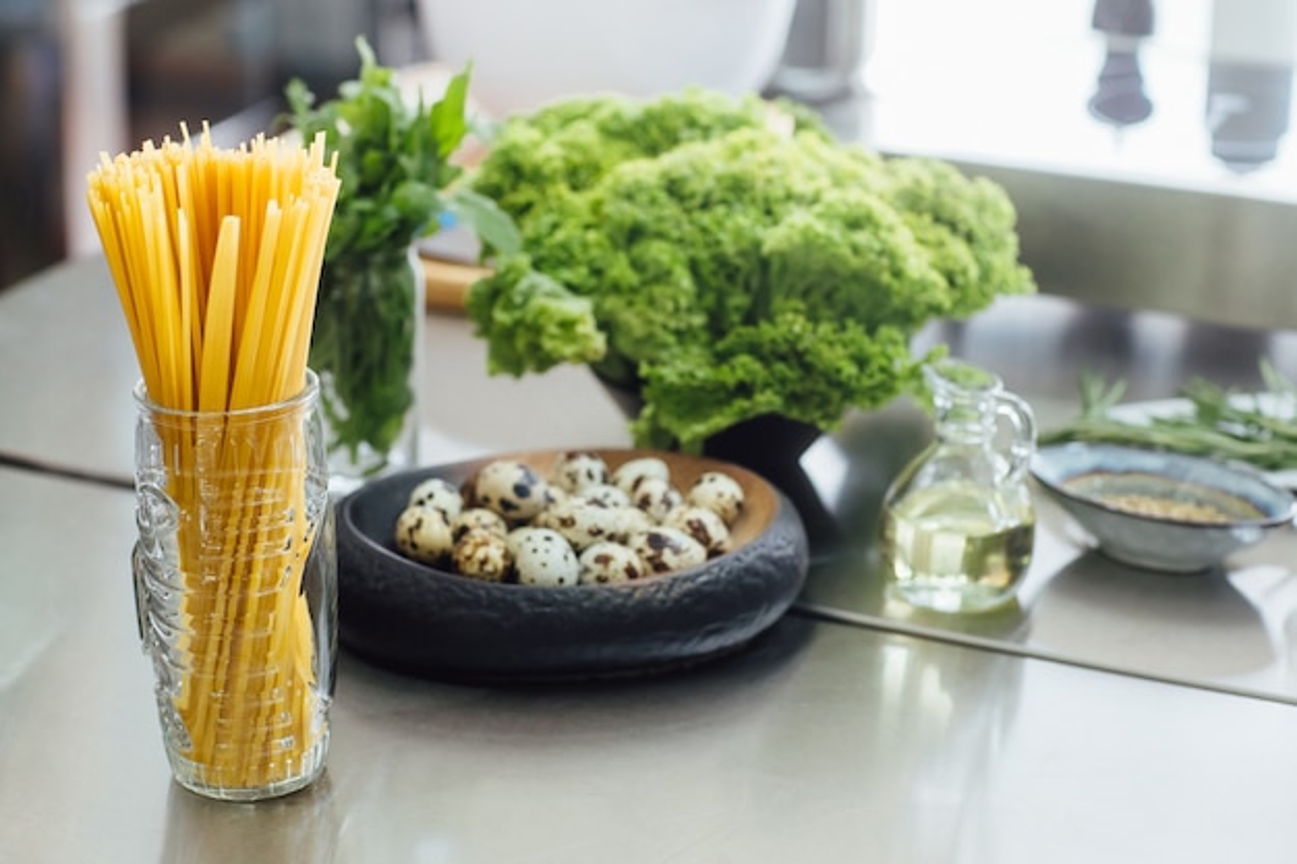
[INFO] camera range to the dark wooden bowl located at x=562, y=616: 1.27 m
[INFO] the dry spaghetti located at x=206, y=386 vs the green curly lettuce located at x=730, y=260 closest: the dry spaghetti
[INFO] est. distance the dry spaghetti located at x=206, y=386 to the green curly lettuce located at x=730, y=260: 0.35 m
